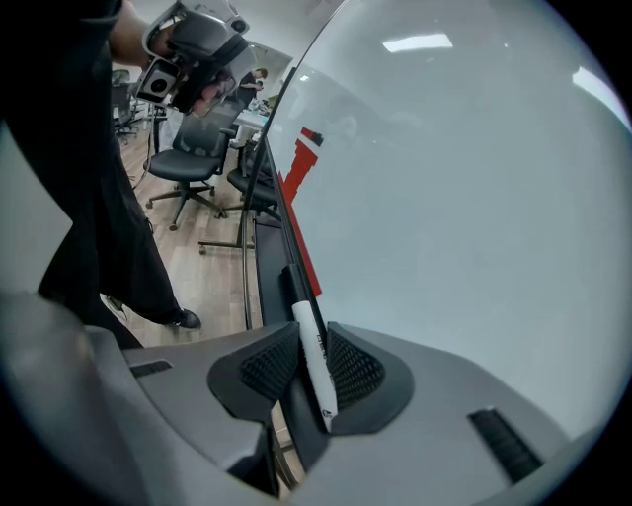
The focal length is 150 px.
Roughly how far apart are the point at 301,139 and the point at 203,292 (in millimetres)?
1019

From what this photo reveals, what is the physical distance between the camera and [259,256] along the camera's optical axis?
169mm

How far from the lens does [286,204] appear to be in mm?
240

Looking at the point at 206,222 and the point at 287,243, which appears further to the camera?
the point at 206,222

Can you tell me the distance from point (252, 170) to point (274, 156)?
42.2 cm

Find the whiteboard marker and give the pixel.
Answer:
[304, 321]

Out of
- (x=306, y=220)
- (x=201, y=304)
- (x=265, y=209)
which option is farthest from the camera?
(x=265, y=209)

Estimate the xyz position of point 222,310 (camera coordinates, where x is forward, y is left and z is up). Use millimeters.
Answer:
(807, 589, -363)

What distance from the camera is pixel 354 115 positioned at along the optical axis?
0.13m

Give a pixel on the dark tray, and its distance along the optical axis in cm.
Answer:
(264, 260), 17.0 cm

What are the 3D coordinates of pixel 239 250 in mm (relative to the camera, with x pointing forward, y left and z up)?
(1141, 635, 17)

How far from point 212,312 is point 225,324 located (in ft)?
0.36

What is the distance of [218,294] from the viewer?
2.807 feet

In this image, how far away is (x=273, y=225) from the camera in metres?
0.22

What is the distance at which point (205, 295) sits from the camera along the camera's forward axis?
0.81 meters

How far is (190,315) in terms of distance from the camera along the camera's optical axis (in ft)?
2.05

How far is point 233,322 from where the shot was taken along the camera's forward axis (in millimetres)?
799

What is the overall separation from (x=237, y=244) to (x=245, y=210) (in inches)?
14.43

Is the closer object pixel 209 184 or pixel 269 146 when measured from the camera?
pixel 269 146
